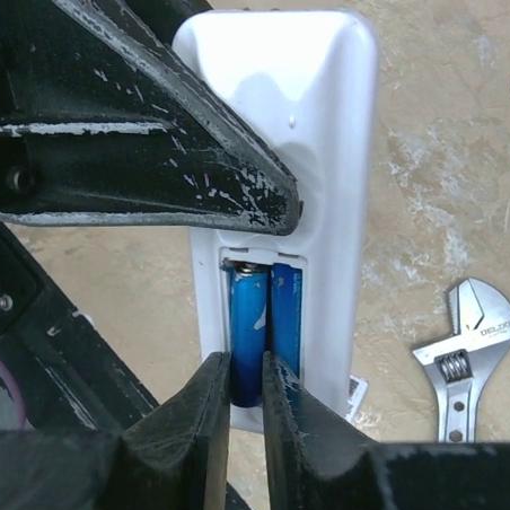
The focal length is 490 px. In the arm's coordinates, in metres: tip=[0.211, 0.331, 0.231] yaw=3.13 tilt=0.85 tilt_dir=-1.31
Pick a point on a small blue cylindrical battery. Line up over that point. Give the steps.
Small blue cylindrical battery: at (248, 275)
Going straight down, the gripper lands at: (246, 364)
Gap right in the picture ≈ 0.005 m
Gap up in the picture ≈ 0.026 m
Picture right, in the arm's axes = (cos(yaw), sin(yaw)) = (cos(3.13), sin(3.13)) = (-1.000, 0.012)
Picture up, in the arm's axes = (-sin(yaw), cos(yaw)) = (-0.012, -1.000)
Move = gap right × picture right + gap up × picture up = 0.005 × (-1.000, 0.012) + 0.026 × (-0.012, -1.000) = (-0.005, -0.026) m
New position = tip + move = (0.211, 0.331) + (-0.005, -0.026) = (0.206, 0.305) m
Distance to move = √((-0.005)² + (-0.026)²) = 0.026 m
Lined up before the move (within 0.02 m)? 0.026 ≥ 0.02, so no
